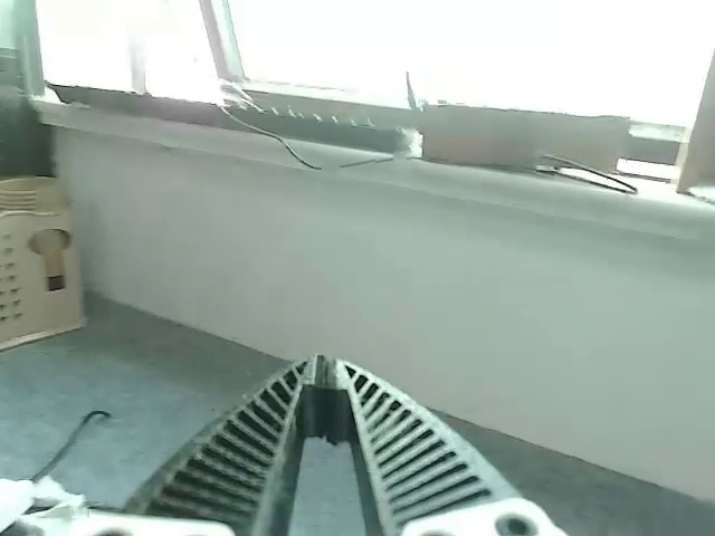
* **depth of the surface at 208,145:** 23 inches.
* **depth of the surface at 581,488:** 17 inches.
* **depth of the surface at 103,64:** 28 inches.
* **depth of the surface at 167,246:** 27 inches.
* **depth of the surface at 356,35:** 22 inches.
* **depth of the surface at 34,347:** 21 inches.
